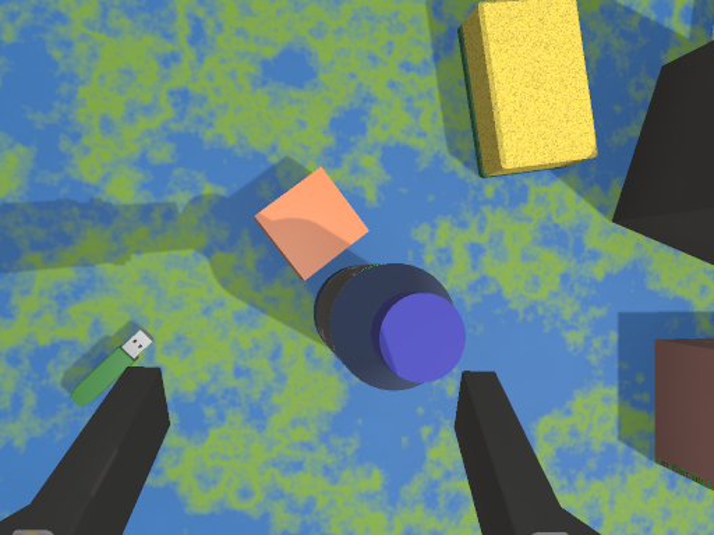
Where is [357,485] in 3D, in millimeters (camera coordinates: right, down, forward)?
(0, 118, 280)

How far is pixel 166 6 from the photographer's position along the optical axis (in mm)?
263

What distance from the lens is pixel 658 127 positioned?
0.975 ft

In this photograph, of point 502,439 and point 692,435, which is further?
point 692,435

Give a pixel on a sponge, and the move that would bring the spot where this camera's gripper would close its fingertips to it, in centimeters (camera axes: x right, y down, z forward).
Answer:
(526, 87), offset (9.9, -12.9, 12.4)

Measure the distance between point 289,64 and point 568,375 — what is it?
0.236 metres

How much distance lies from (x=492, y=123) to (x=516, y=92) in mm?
19

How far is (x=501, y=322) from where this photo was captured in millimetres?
296

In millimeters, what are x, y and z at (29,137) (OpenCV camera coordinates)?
(-159, -63, 251)

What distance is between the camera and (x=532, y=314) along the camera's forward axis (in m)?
0.299

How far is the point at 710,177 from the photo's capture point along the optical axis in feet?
0.811

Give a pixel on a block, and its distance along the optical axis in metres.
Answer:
[311,223], 0.253 metres

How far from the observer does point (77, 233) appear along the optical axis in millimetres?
254

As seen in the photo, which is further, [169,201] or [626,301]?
[626,301]

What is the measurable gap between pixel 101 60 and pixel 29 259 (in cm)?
10.4

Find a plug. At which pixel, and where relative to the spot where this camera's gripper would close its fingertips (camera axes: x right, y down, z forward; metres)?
(110,368), offset (-0.105, 0.012, 0.103)

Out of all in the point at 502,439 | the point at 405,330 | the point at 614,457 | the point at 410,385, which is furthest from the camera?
the point at 614,457

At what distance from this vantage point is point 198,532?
0.867 ft

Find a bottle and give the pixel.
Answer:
(389, 325)

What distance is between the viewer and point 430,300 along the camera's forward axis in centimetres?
17.3

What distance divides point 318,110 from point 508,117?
99mm
